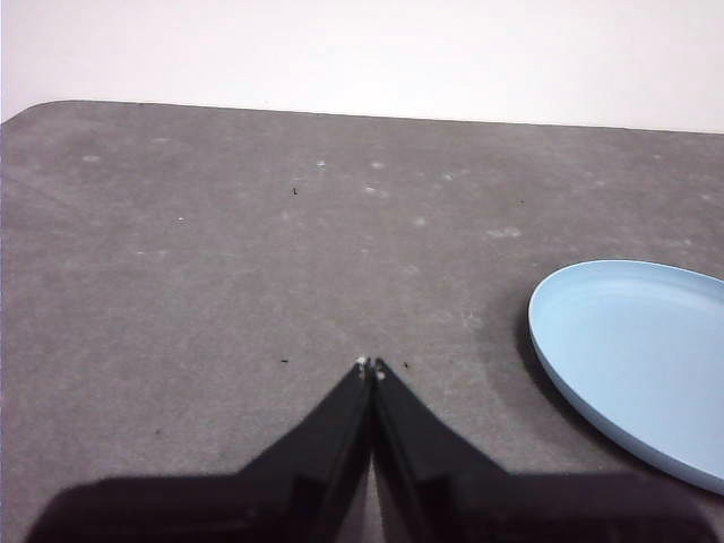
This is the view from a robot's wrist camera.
Input: Which is at a greater distance from the camera, pixel (78, 139) or the plate at (639, 356)?
Options: the plate at (639, 356) | pixel (78, 139)
Output: pixel (78, 139)
Input: Estimate how far from the lens pixel (175, 459) is.
Options: 24.1 cm | 106.4 cm | 50.7 cm
Output: 24.1 cm
Input: Estimate the camera's range to pixel (225, 148).
Options: 59.1 cm | 15.5 cm | 30.3 cm | 8.0 cm
Output: 59.1 cm
Input: Between pixel (78, 139) and the plate at (639, 356), how far is it?
Options: 29.5 cm | 59.3 cm
Output: 59.3 cm
